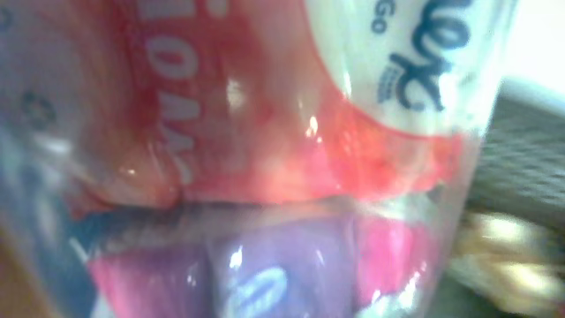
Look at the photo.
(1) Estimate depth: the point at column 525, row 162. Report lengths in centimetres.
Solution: That's 40.3 centimetres.
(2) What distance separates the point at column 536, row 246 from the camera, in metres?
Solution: It's roughly 0.505 metres from the lens.
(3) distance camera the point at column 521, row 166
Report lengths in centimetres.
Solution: The point at column 521, row 166 sits about 41.0 centimetres away.
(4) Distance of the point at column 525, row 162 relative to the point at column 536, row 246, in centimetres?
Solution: About 21.1 centimetres apart.
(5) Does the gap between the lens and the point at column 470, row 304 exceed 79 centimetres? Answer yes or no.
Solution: No.
